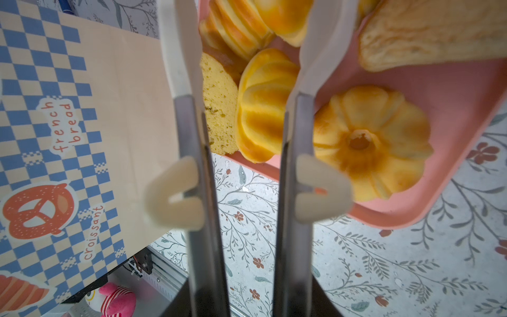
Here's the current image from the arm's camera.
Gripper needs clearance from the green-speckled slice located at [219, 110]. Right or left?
Right

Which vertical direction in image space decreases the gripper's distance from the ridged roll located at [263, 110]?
Up

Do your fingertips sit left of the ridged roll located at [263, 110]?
Yes

